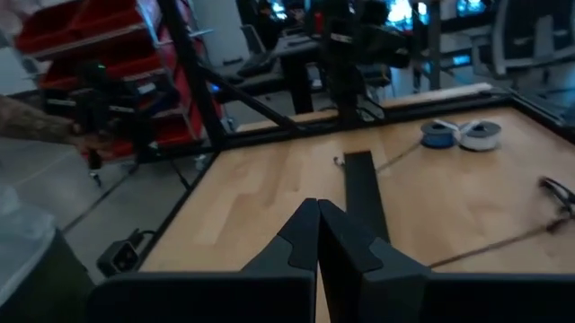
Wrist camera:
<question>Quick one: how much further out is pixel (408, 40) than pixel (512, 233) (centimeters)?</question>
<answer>17.3 cm</answer>
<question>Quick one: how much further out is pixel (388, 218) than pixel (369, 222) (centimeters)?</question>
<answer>8.1 cm</answer>
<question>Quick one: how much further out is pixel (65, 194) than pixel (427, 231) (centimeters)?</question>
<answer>224.0 cm</answer>
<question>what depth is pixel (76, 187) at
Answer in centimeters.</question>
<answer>271.8 cm</answer>
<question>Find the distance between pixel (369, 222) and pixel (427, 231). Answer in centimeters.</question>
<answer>10.1 cm</answer>
